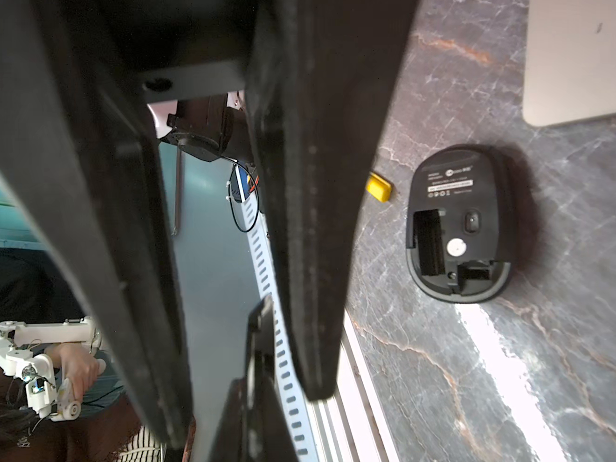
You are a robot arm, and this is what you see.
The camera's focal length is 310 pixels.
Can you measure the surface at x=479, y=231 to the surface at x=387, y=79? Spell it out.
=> One hundred eighty-four millimetres
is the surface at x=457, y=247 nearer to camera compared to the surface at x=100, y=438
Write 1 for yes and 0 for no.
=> 1
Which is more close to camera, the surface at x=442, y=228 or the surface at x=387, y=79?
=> The surface at x=387, y=79
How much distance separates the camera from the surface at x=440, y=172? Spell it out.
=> Two hundred thirty-one millimetres
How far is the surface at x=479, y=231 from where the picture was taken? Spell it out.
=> Two hundred eight millimetres
